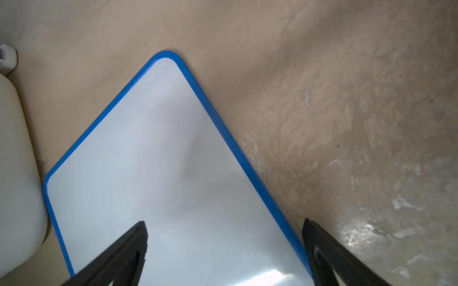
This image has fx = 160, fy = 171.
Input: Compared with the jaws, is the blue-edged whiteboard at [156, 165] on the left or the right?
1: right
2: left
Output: 2
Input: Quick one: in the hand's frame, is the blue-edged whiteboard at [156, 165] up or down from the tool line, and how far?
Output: Up by 0.7 centimeters
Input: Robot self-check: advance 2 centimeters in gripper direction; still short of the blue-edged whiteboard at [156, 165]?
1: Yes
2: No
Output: 1
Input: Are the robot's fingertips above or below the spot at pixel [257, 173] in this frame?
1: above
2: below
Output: 2
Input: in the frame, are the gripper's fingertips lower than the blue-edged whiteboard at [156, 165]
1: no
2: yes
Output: 2
